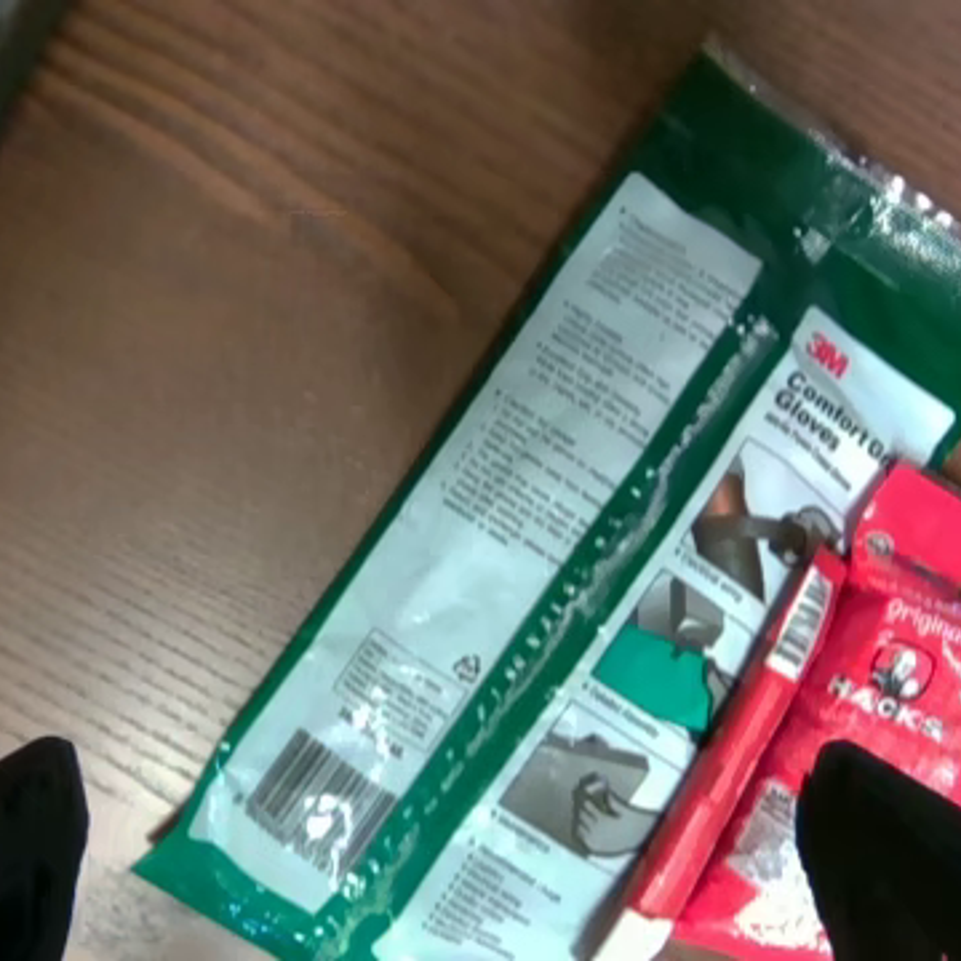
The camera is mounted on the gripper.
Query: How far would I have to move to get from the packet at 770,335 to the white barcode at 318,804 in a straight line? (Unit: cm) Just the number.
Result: 19.6
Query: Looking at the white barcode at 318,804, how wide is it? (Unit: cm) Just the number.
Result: 3.7
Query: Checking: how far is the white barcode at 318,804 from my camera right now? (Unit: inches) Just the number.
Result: 10.2
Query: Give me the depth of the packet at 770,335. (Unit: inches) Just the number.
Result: 10.3
